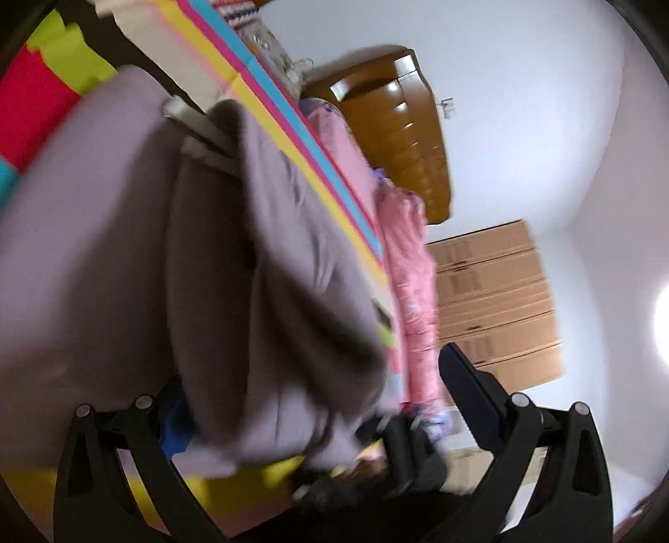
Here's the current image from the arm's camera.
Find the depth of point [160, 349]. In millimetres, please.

111 mm.

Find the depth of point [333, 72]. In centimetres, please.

112.7 cm.

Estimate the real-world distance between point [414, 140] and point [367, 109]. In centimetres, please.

42.6 cm.

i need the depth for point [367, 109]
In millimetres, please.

1224 mm.

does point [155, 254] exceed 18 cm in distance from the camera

No.

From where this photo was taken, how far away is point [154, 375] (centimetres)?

10.2 cm.

